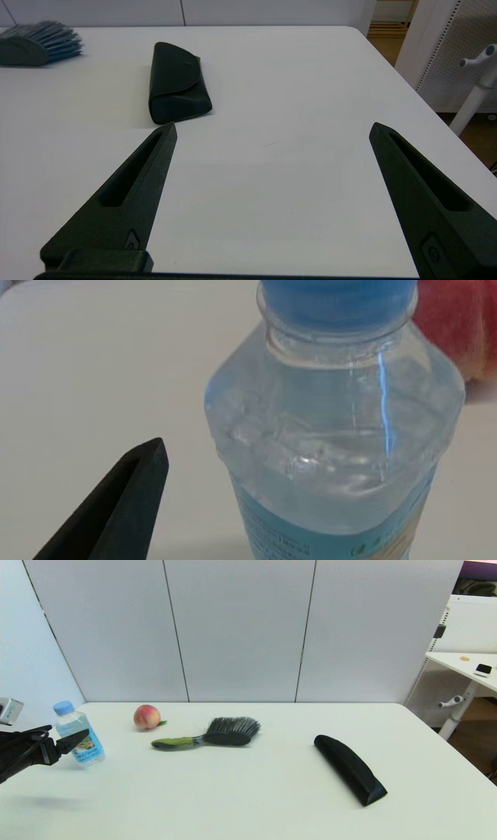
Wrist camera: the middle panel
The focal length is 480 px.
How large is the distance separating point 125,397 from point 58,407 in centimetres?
4.0

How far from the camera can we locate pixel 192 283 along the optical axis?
39.1 centimetres

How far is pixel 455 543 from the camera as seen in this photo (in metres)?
0.221

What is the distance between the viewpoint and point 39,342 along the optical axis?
1.181 ft

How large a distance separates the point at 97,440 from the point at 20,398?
0.066 m

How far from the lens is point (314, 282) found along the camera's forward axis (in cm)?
9.0

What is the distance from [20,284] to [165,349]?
14.9cm

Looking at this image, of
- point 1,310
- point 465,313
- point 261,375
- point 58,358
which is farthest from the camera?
point 1,310

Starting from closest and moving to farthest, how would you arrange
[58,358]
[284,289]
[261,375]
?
[284,289] → [261,375] → [58,358]

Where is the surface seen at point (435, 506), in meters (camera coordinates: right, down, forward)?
(0.097, 0.044, 0.236)

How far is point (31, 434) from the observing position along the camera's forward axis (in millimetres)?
302

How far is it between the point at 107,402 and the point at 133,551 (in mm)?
227

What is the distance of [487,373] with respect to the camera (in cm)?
26.6

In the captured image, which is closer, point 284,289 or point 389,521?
point 284,289

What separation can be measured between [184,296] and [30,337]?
0.110m

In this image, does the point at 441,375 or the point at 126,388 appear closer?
the point at 441,375

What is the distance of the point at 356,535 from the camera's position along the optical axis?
0.396 ft

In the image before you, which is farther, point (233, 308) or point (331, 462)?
point (233, 308)

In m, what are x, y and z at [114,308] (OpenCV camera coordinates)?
(-0.095, -0.079, 0.378)

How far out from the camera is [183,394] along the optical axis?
310 millimetres

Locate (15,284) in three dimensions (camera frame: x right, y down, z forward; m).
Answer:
(-0.181, -0.105, 0.423)

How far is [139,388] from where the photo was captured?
31.9 centimetres

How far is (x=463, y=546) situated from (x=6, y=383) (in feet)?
0.965
